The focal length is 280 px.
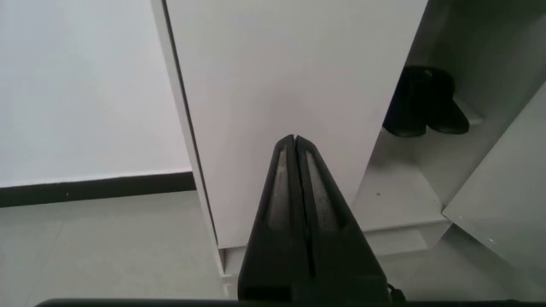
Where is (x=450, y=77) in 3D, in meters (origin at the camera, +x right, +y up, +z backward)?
(0.344, 0.152, -0.540)

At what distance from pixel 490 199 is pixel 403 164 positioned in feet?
0.74

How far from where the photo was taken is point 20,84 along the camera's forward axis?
572mm

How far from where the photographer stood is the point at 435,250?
0.74 m

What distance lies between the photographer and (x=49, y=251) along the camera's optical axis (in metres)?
0.70

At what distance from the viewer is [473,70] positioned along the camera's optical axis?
21.04 inches

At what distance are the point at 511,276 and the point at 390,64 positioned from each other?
0.73m

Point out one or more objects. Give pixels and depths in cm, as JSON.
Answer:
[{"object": "black slippers", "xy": [427, 101], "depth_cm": 52.3}]

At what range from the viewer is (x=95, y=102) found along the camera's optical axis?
0.62 metres

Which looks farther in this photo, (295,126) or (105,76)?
(105,76)

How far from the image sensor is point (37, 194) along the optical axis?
76.4 centimetres

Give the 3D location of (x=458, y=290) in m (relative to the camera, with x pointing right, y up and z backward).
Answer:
(0.447, -0.324, -0.667)

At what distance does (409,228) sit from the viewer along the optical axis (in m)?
0.74

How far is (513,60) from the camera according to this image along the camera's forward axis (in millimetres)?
457

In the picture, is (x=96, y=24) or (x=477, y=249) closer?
(x=96, y=24)

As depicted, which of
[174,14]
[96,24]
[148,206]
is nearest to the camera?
[174,14]

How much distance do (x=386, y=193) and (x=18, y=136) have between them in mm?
876

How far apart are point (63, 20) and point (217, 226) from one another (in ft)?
1.51
